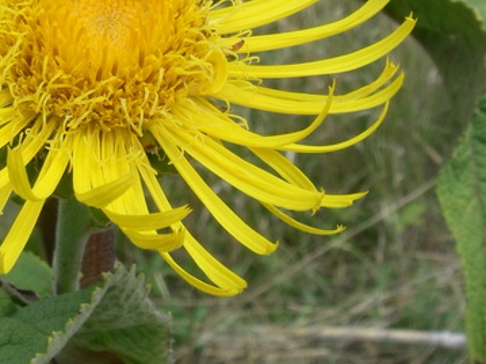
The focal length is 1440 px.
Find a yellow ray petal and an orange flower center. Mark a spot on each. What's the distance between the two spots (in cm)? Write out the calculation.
Yellow ray petal: pixel (333, 60), depth ≈ 17.8 cm
Orange flower center: pixel (103, 41), depth ≈ 17.1 cm
Offset in the image plane ≈ 2.9 cm
Depth offset = 17.8 - 17.1 = 0.7 cm
Distance = sqrt(offset in the image plane^2 + depth offset^2) = sqrt(2.9^2 + 0.7^2) = 3.0 cm
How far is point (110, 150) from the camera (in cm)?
16.6
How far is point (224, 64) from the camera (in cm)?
17.0
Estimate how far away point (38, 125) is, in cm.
16.6
